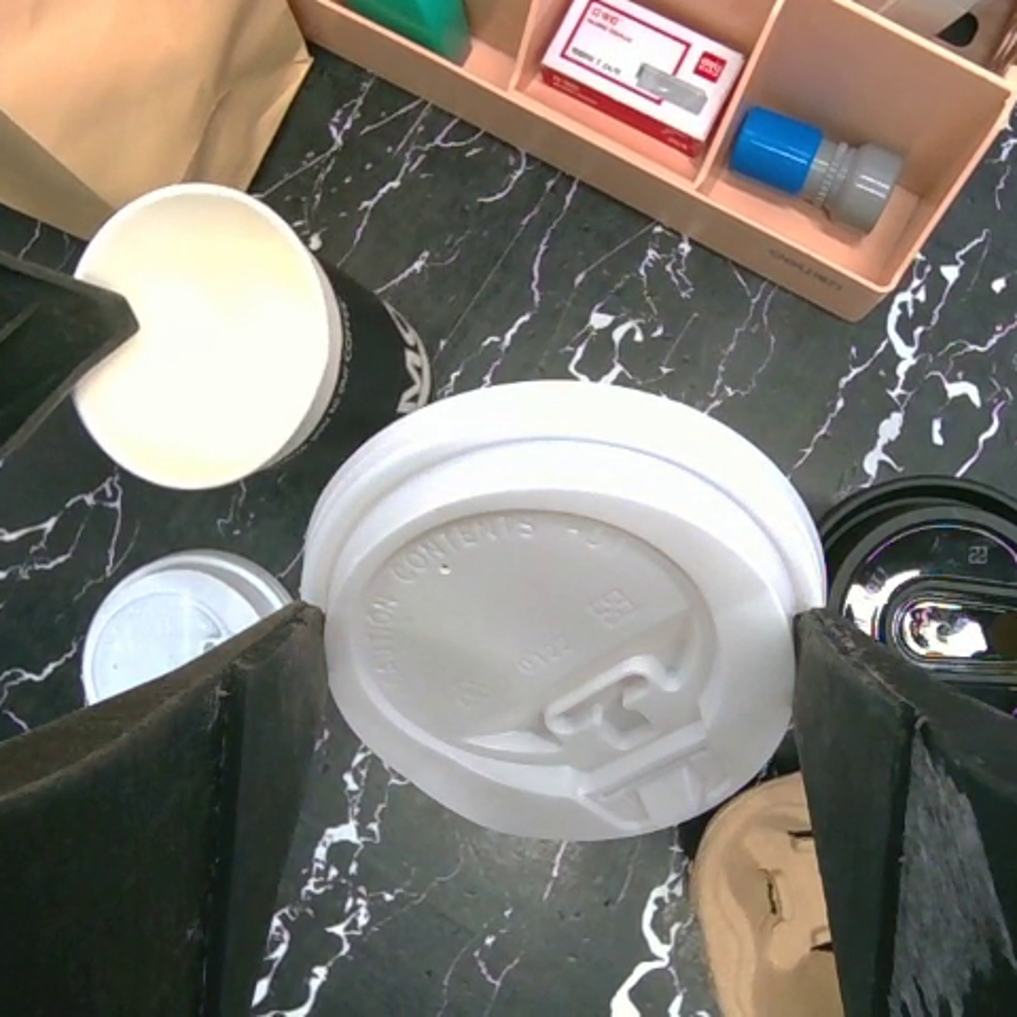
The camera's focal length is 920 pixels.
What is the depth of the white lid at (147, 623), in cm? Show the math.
Actual span ≈ 7.6 cm
Edge pixels: (83, 658), (257, 565)
Span in pixels = sqrt((257 - 83)^2 + (658 - 565)^2) = 197 px
Depth = focal length * actual span / span in pixels = 920 * 7.6 / 197 = 35.5 cm
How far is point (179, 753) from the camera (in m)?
0.09
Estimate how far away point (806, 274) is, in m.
0.36
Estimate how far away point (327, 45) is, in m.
0.39
